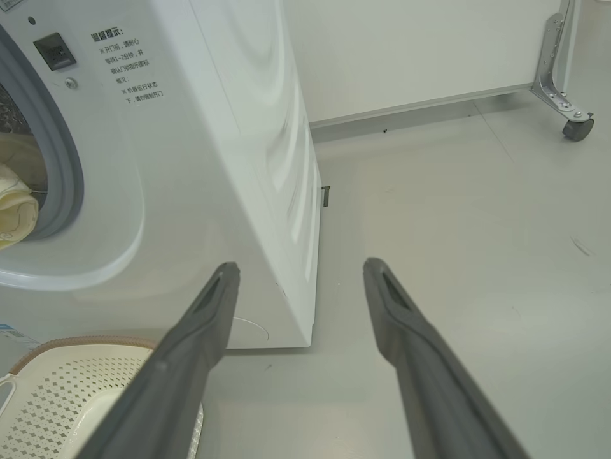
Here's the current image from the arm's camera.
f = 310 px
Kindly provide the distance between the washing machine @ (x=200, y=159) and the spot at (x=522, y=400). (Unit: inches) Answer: About 19.0 inches.
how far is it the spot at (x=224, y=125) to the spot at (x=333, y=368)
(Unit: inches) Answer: About 15.5 inches.
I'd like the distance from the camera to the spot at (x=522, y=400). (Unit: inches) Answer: About 15.7 inches.
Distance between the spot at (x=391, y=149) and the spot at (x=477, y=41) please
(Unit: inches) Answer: About 12.5 inches.
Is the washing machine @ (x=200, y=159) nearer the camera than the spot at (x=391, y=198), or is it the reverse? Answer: The washing machine @ (x=200, y=159).
